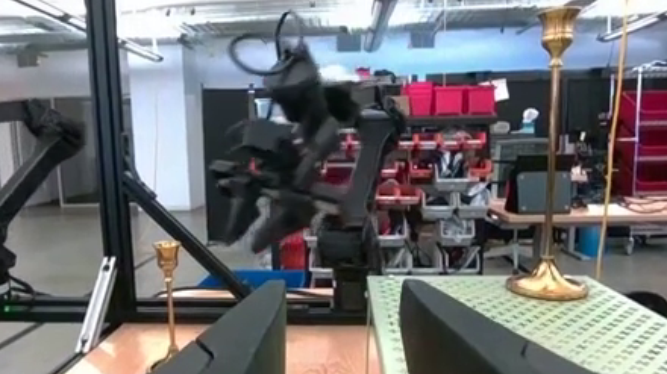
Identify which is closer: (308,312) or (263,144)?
(263,144)

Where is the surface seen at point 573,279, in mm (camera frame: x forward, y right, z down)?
(468, 221, 86)

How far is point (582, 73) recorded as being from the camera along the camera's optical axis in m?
4.916

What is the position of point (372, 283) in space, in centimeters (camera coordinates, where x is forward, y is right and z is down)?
(47.5, 3.6, 9.4)

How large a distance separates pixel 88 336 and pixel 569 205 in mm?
2226

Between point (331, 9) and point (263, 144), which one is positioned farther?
point (331, 9)

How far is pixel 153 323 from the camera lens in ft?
2.450

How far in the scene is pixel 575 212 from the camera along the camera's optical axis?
237.0 cm

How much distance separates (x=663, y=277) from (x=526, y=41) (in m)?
2.465

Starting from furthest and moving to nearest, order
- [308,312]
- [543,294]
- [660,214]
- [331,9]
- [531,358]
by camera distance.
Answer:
[331,9], [660,214], [308,312], [543,294], [531,358]

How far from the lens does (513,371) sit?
6.6cm

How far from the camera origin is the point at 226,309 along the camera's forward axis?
758 millimetres

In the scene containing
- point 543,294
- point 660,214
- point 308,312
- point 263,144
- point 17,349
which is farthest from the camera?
point 17,349

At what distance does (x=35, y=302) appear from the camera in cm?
77.2

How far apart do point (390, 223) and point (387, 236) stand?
0.152m

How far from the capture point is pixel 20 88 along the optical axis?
4.727 metres

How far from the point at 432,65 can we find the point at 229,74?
2046 mm

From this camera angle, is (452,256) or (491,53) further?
(491,53)

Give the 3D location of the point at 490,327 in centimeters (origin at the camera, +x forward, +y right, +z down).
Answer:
(8.1, 2.5, 2.3)

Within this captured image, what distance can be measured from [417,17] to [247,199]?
4.603m

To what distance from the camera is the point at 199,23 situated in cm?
493.8

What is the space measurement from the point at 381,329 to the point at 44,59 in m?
5.462

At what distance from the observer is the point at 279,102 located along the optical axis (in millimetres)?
569
